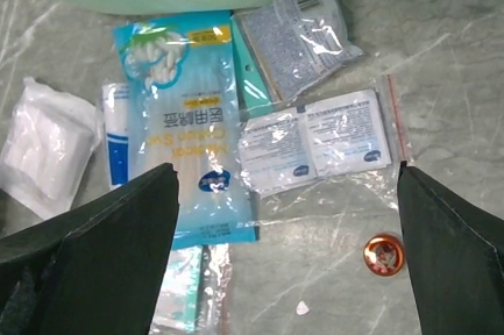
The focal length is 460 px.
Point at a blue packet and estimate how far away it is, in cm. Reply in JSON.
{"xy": [176, 56], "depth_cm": 33.9}
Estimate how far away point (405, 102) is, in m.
0.30
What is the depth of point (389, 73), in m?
0.30
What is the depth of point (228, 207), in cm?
32.7
